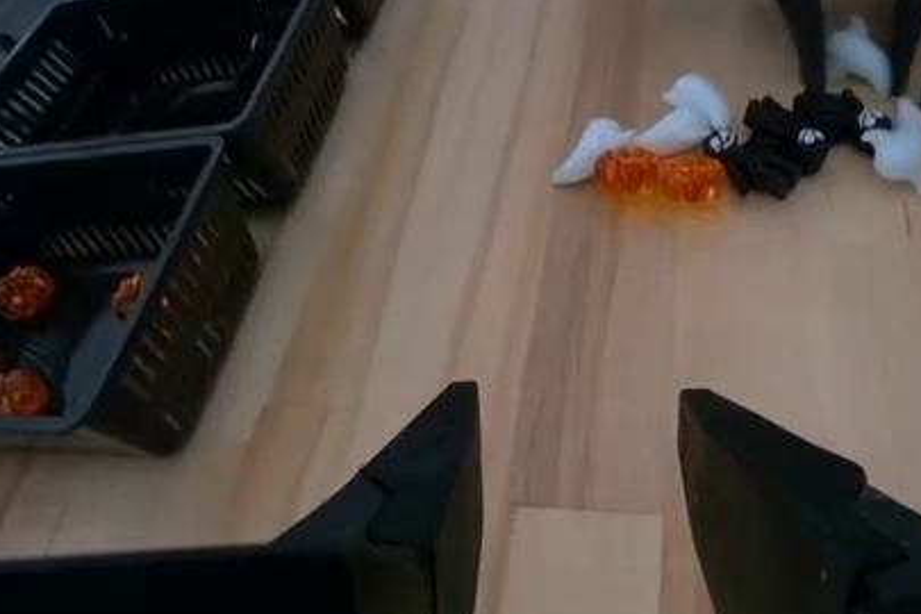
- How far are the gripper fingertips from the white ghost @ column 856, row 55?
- 21 centimeters, roughly.
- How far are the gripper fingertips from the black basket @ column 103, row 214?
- 26 centimeters, roughly.
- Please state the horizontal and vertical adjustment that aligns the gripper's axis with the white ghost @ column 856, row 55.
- Go 10 centimeters right and 5 centimeters up.
